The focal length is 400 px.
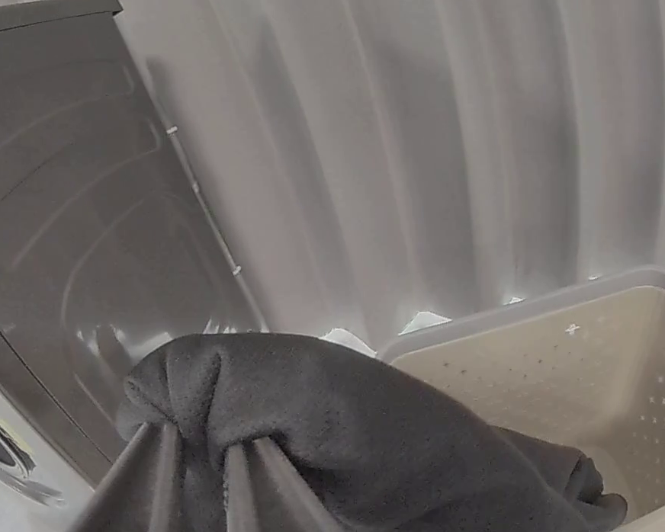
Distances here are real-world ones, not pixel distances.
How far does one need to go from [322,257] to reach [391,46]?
44.2 centimetres

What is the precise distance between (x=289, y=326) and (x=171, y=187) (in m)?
0.518

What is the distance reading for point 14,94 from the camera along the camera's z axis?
0.250 m

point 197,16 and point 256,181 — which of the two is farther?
point 256,181

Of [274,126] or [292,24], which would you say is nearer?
[292,24]

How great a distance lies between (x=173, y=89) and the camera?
59.7 centimetres

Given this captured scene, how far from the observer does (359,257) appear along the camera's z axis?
788 mm

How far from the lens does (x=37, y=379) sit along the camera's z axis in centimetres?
26.3

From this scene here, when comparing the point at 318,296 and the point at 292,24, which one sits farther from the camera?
the point at 318,296

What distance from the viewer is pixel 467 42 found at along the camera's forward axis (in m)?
0.550

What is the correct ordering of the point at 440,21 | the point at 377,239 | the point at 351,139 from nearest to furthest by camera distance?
1. the point at 440,21
2. the point at 351,139
3. the point at 377,239

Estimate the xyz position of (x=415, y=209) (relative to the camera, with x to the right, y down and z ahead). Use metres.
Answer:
(0.166, -0.107, 0.806)

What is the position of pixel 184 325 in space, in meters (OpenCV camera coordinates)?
(-0.182, 0.079, 0.481)

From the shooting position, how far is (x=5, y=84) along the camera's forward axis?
0.240 metres

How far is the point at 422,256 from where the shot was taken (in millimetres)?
866

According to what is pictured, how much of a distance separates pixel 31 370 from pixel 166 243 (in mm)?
241

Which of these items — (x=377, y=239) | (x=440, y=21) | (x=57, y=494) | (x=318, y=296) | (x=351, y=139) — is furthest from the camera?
(x=318, y=296)

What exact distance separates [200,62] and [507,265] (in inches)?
27.24

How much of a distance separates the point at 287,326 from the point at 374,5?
26.81 inches

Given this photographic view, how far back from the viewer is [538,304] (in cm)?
46.5

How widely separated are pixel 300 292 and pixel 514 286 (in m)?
0.457

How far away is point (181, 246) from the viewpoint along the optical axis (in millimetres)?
494

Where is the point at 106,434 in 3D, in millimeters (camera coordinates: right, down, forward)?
(-204, 173, 328)
